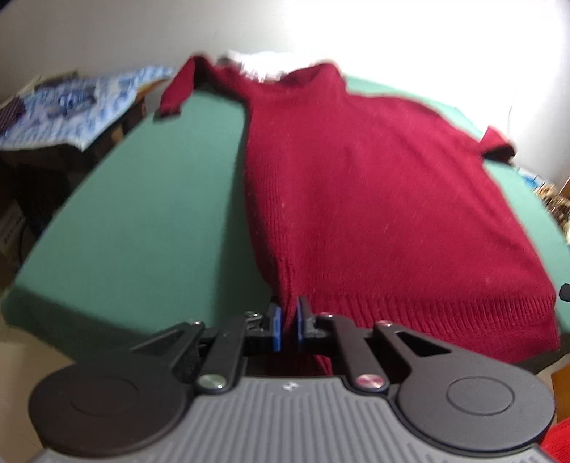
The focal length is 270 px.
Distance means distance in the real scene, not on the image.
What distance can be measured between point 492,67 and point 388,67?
39.6 centimetres

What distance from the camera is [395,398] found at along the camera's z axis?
0.053 m

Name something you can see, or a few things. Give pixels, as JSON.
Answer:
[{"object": "blue patterned cloth", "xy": [67, 109]}, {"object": "red sweater", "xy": [375, 185]}]

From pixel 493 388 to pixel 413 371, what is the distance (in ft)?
0.079

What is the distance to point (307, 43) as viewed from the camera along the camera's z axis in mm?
635

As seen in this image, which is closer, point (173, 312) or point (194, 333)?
point (194, 333)

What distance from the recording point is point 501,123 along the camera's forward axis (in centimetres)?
70.3

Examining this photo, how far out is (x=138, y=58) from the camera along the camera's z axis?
646mm

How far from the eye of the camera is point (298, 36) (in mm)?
621

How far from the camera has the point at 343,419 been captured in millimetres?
46

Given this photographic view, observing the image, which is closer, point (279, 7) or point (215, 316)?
point (215, 316)

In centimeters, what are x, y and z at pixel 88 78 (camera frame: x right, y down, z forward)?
(-71.2, -55.7, 66.1)

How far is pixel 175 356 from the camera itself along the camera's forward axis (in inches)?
2.70

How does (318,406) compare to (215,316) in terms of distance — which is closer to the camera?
(318,406)

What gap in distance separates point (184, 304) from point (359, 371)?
6.77 inches

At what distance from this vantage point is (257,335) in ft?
0.319

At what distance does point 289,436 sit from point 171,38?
3.009 ft

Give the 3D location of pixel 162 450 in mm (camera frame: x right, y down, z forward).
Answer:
(-24, 41, 35)
